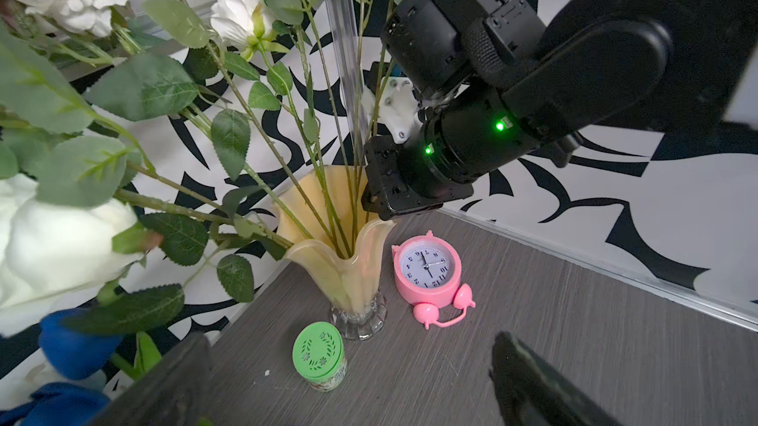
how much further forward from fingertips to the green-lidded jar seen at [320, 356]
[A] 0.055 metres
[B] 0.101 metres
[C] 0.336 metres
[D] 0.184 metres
D
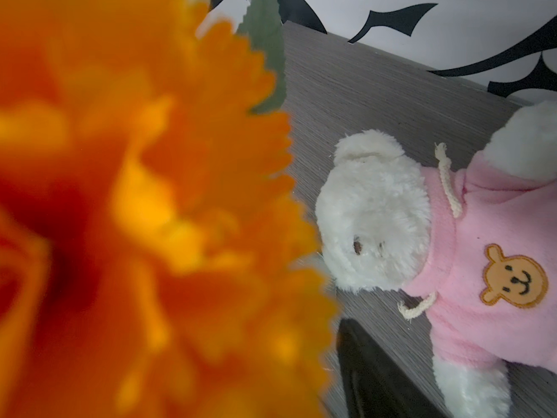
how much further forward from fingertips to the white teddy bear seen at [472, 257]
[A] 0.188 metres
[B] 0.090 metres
B
